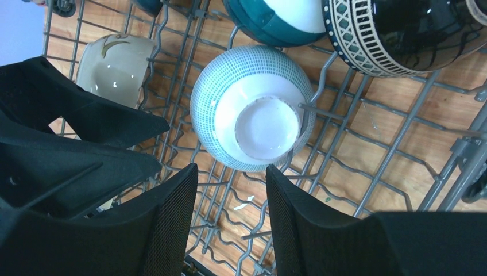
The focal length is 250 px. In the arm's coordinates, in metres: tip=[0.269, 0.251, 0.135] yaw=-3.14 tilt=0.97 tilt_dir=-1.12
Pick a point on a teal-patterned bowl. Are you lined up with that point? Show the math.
Teal-patterned bowl: at (252, 86)
Spot straight below the gripper: (258, 162)
Offset right in the picture ≈ -0.002 m
Offset up in the picture ≈ 0.053 m
Picture right, in the arm's axes = (cos(yaw), sin(yaw)) = (cos(-3.14), sin(-3.14)) = (-1.000, -0.002)
Picture up, in the arm's axes = (-sin(yaw), cos(yaw)) = (0.002, -1.000)
Move = offset right · picture right + offset up · picture up = -0.002 · (-1.000, -0.002) + 0.053 · (0.002, -1.000) = (0.002, -0.053) m
Target = tip + move = (0.269, 0.251) + (0.002, -0.053) = (0.271, 0.198) m
Distance to move = √(0.002² + (-0.053)²) = 0.053 m
Lined up (within 0.02 m)? 0.053 ≥ 0.02, so no
